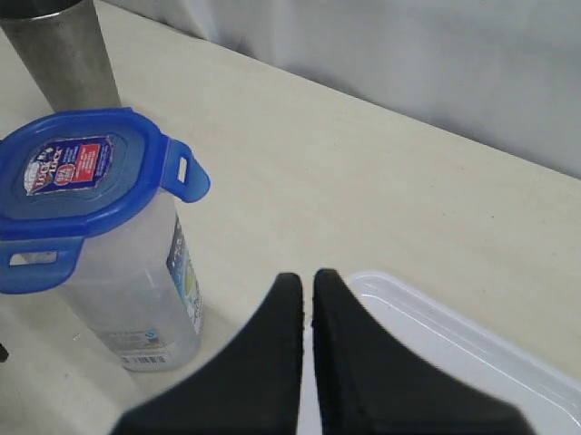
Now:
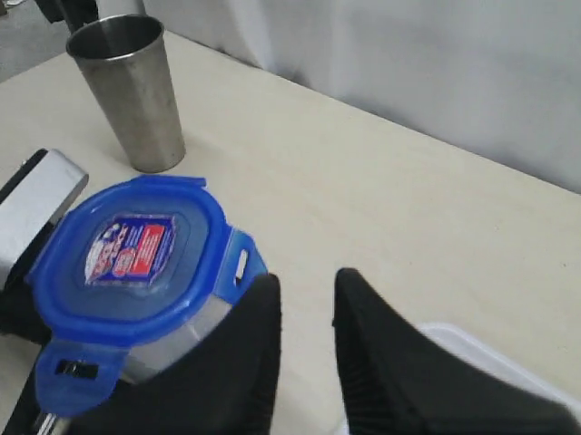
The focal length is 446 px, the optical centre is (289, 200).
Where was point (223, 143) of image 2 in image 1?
[165, 112]
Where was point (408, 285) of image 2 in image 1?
[344, 240]
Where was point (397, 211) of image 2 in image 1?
[336, 173]
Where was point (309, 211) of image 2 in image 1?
[251, 175]
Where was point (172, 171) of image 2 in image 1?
hidden
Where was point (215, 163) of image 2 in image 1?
hidden
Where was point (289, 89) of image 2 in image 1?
[233, 59]
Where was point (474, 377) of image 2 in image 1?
on the gripper
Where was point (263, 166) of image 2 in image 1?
[206, 133]
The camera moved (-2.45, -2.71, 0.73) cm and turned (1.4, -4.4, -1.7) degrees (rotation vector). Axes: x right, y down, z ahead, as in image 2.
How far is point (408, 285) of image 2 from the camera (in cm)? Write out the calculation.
Match in image 1: (344, 240)
Lens distortion: small
Corrected for the turn = (344, 240) rotated by (-1.4, 4.4, 1.7) degrees = (378, 254)
Parallax in y = 254 - 285 = -31 px
Pixels from centre = 254 - 200 = 54 px
Depth = (focal length × move down - pixels from centre × move ahead) / parallax = (446 × (-2.71) - 54 × 0.73) / (-31) = (-1208.66 - 39.42) / (-31) = -1248.08 / (-31) = 40.3 cm
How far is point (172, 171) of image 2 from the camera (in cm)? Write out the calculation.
Match in image 1: hidden, so can't triangulate
Depth by eye ≈ 52.5 cm
